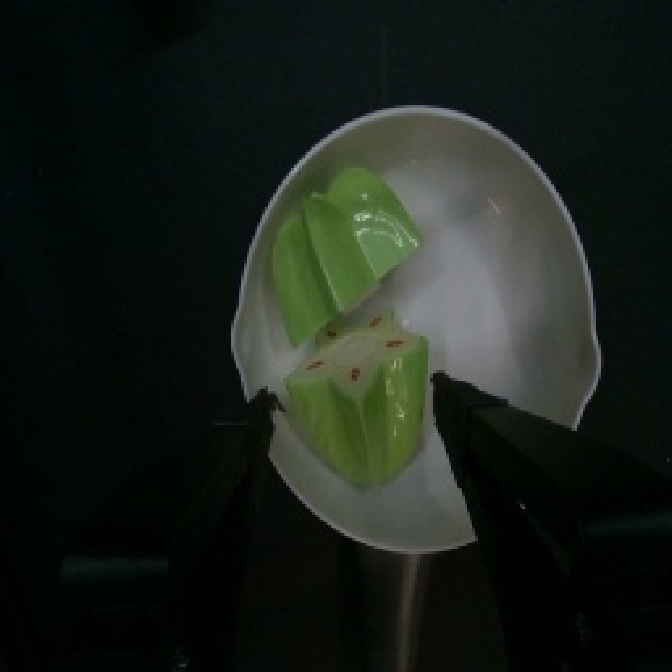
Measured from the camera, the spot at pixel 177,245 is 19.3 cm away.
Measured from the camera, the spot at pixel 64,250 is 20.1 cm away.
Measured from the camera, the spot at pixel 591,208 is 17.5 cm away.
Measured from the camera, the spot at pixel 98,66 is 18.5 cm away.
Measured from the camera, the spot at pixel 51,185 is 19.6 cm away.
Measured from the camera, the spot at pixel 80,38 is 18.3 cm away.
